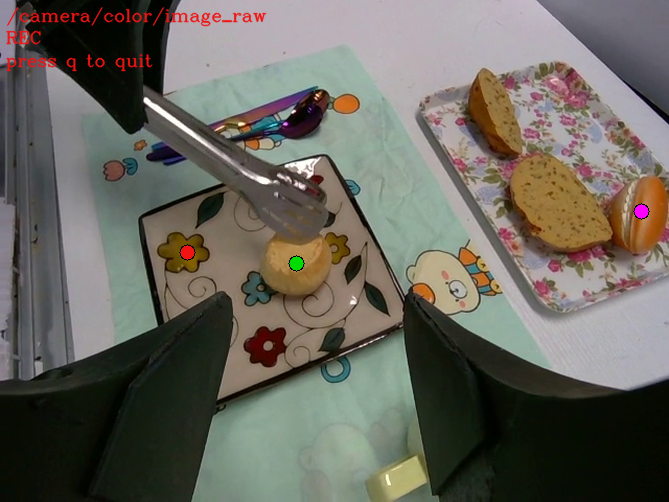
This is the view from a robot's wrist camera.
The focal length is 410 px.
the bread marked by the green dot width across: 61 millimetres
